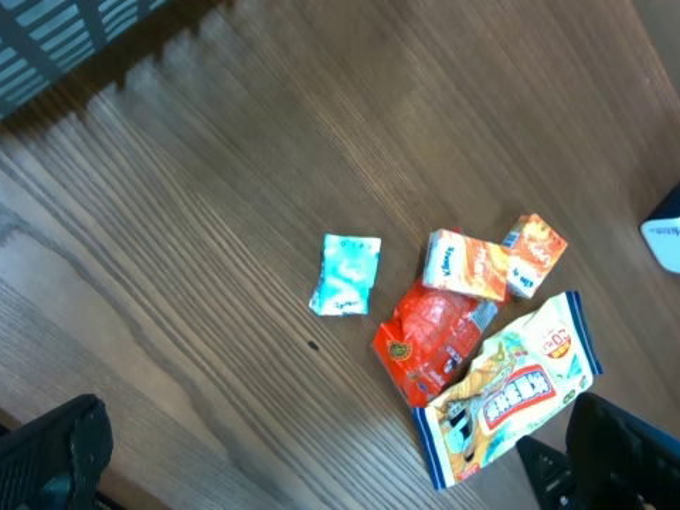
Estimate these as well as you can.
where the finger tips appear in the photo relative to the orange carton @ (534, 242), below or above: below
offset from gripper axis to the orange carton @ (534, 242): right 0.199 m / down 0.121 m
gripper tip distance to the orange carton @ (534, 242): 0.426 m
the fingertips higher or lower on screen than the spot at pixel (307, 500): higher
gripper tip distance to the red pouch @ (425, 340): 0.348 m
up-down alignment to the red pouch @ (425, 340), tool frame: down 0.188 m
